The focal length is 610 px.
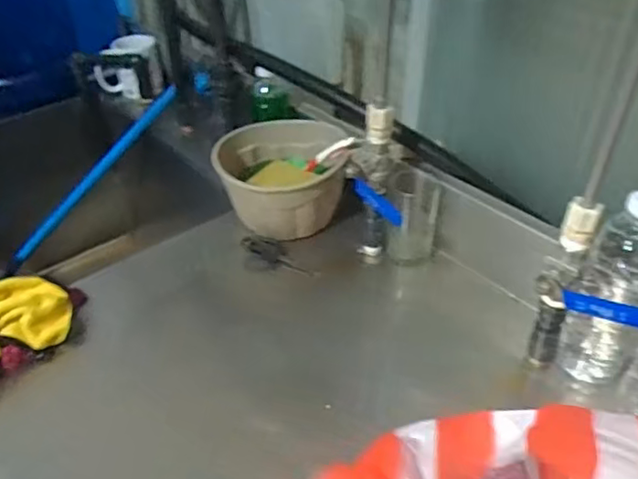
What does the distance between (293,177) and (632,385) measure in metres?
0.47

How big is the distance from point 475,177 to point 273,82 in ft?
1.07

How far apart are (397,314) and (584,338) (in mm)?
278

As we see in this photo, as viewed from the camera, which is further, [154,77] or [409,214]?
[154,77]

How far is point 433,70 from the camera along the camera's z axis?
31.32 inches

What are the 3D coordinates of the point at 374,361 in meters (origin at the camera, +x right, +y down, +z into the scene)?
(0.082, 0.181, 0.904)

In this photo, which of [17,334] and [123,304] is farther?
[123,304]

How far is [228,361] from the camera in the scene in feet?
2.89

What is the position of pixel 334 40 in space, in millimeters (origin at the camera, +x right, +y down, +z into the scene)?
(23, -297, 912)

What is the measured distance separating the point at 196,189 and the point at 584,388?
3.373ft

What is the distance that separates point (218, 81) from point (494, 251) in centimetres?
46.9

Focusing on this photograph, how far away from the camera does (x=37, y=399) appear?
664 millimetres

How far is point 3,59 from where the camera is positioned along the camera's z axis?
1.09m

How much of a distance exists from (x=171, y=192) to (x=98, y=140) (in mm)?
238

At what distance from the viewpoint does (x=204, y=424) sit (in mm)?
839

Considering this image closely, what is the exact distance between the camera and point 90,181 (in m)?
1.13

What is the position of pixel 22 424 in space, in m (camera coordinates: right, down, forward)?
(-0.312, 0.195, 0.644)

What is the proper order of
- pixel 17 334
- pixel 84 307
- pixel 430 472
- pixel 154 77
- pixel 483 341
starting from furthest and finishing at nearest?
pixel 154 77 → pixel 483 341 → pixel 84 307 → pixel 17 334 → pixel 430 472

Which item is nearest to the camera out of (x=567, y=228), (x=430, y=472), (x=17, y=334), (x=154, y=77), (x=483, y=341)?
(x=430, y=472)

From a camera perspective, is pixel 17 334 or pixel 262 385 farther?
pixel 262 385

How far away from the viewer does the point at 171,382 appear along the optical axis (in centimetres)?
81.5

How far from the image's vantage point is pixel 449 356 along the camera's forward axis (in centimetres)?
84.1

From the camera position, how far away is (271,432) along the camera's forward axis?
2.943 feet
